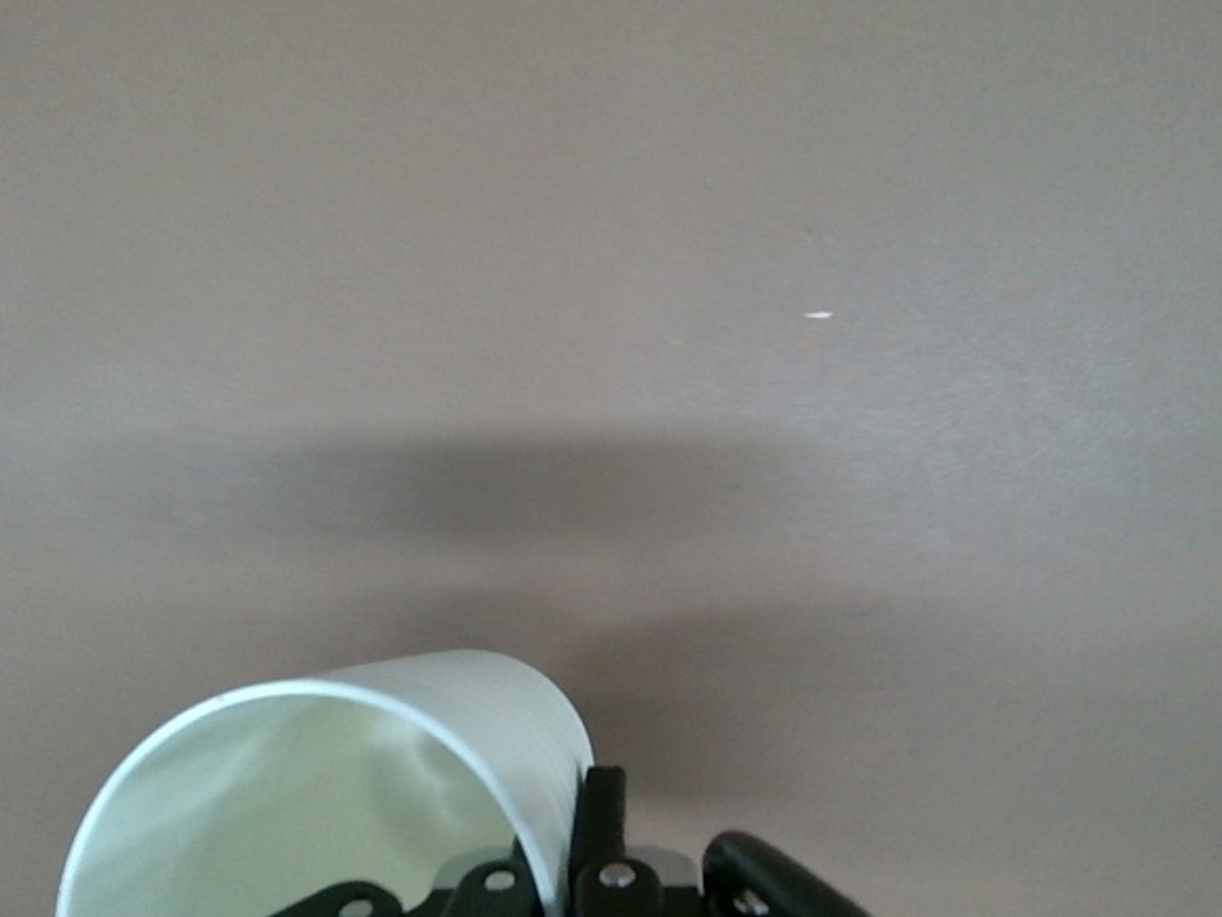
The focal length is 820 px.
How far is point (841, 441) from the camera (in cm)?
22.6
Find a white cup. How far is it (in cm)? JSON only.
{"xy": [278, 793], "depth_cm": 14.8}
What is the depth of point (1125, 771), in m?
0.22
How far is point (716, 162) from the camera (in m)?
0.23
